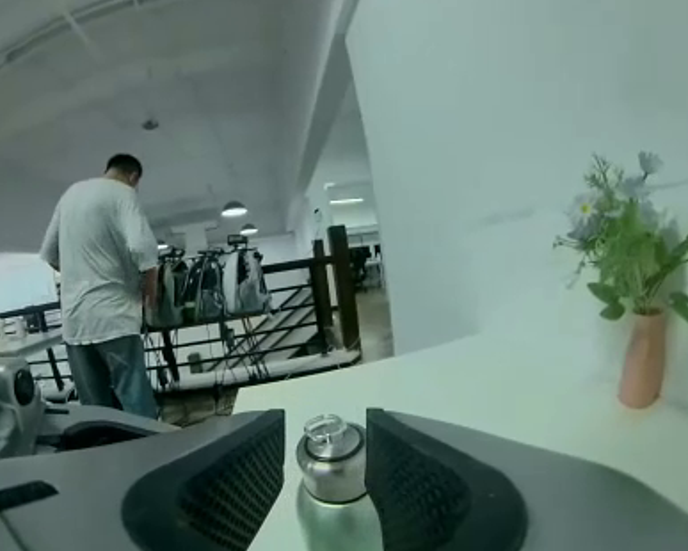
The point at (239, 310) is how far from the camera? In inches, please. About 60.4 inches
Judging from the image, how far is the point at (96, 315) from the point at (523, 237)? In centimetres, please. About 144.8 centimetres
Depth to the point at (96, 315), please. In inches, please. About 33.4 inches
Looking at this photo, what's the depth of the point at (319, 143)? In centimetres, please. About 246.4 centimetres
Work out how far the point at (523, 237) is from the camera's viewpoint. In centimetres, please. About 49.5 centimetres
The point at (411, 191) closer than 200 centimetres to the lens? Yep
